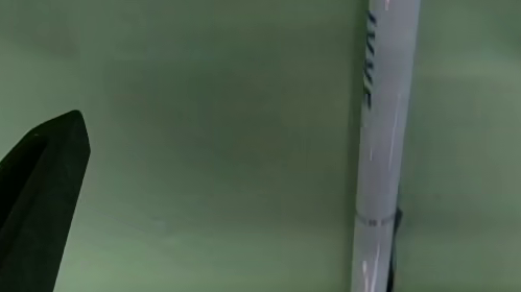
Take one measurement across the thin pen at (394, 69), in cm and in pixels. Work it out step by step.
Real size ~ 1.0 cm
Edge pixels: (363, 67), (413, 71)
Apparent size = sqrt((413 - 363)**2 + (71 - 67)**2) = 50 px
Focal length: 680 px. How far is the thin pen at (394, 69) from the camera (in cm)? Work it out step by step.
Depth = focal length * real size / apparent size = 680 * 1.0 / 50 = 13.6 cm
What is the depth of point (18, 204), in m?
0.09
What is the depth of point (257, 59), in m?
0.14
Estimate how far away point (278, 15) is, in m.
0.13
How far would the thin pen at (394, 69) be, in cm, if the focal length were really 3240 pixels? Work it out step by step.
Depth = focal length * real size / apparent size = 3240 * 1.0 / 50 = 64.8 cm
